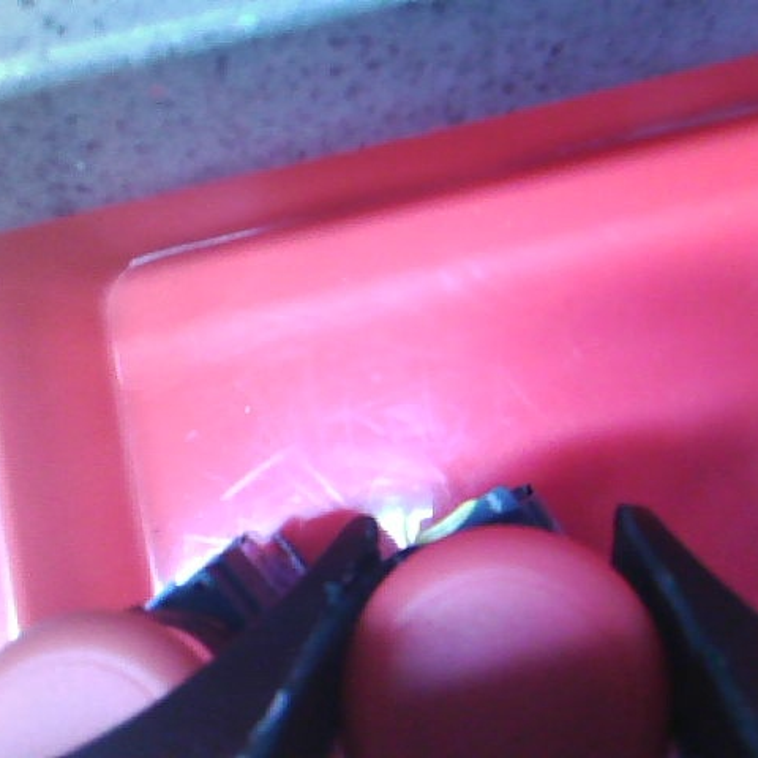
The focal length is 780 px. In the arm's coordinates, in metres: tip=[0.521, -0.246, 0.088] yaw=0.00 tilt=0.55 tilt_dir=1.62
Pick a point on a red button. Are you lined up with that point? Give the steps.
Red button: at (507, 648)
Where the gripper would land: (512, 574)
Gap right in the picture: about 0.000 m
Gap up in the picture: about -0.005 m
Picture right, in the arm's axes = (cos(yaw), sin(yaw)) = (cos(0.00), sin(0.00)) = (1.000, 0.000)
Picture up, in the arm's axes = (-sin(yaw), cos(yaw)) = (0.000, 1.000)
Move = gap right * picture right + gap up * picture up = 0.000 * (1.000, 0.000) + (-0.005) * (0.000, 1.000) = (0.000, -0.005) m
Target = tip + move = (0.521, -0.246) + (0.000, -0.005) = (0.521, -0.251) m
Length of the move = sqrt(0.000^2 + (-0.005)^2) = 0.005 m
Lined up (within 0.02 m)? 0.005 < 0.02, so yes
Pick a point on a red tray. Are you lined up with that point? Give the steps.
Red tray: at (624, 299)
Where the gripper would land: (512, 574)
Gap right in the picture: about 0.025 m
Gap up in the picture: about 0.056 m
Picture right, in the arm's axes = (cos(yaw), sin(yaw)) = (cos(0.00), sin(0.00)) = (1.000, 0.000)
Picture up, in the arm's axes = (-sin(yaw), cos(yaw)) = (0.000, 1.000)
Move = gap right * picture right + gap up * picture up = 0.025 * (1.000, 0.000) + 0.056 * (0.000, 1.000) = (0.025, 0.056) m
Target = tip + move = (0.521, -0.246) + (0.025, 0.056) = (0.546, -0.190) m
Length of the move = sqrt(0.025^2 + 0.056^2) = 0.061 m
Lined up (within 0.02 m)? 0.061 >= 0.02, so no
